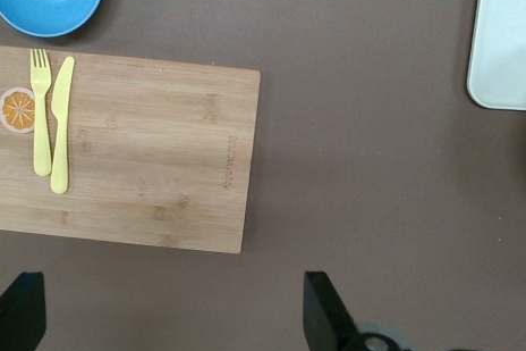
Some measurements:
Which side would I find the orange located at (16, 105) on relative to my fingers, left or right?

Left

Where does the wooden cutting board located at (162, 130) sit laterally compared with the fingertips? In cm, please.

4.1 centimeters to the left

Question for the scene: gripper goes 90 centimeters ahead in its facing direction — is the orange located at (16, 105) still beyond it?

No

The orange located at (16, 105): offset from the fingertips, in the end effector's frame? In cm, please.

22.3 centimeters to the left; 4.0 centimeters up; 38.7 centimeters forward

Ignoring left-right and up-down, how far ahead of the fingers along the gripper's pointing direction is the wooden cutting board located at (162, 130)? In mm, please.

389 millimeters

